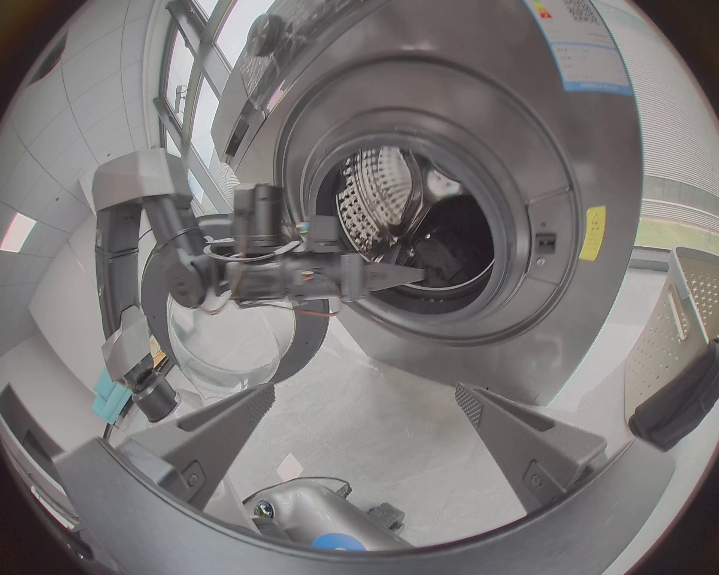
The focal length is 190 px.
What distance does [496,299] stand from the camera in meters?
0.228

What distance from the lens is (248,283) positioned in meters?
0.186

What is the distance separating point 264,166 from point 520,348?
521mm

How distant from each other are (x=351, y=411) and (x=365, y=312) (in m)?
0.379

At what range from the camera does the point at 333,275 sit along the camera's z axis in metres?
0.211

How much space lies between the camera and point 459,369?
0.399m

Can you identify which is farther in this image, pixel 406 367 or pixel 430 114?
pixel 406 367

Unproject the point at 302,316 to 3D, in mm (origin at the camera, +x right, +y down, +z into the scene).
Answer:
(-132, 66, 432)

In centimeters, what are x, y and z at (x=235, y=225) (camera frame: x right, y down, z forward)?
(-12.6, -6.3, 17.2)

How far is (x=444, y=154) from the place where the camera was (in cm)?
15.0

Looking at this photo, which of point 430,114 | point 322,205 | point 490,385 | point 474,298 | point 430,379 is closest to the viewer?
point 430,114

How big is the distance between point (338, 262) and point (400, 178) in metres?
0.393

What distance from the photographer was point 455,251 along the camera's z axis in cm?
36.4

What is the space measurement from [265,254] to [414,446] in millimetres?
572

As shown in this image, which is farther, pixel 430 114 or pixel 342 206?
pixel 342 206

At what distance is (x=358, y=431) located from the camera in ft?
1.714

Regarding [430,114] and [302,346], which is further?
[302,346]

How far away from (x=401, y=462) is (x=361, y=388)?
0.282 meters

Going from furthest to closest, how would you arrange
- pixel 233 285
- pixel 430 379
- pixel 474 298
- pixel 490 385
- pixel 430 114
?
pixel 430 379 → pixel 490 385 → pixel 474 298 → pixel 233 285 → pixel 430 114

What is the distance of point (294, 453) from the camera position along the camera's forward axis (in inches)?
20.83

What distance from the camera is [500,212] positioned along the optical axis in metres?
0.157

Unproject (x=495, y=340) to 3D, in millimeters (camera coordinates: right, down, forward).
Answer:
(224, 89, 276)

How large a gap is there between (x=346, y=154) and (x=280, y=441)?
88.1cm
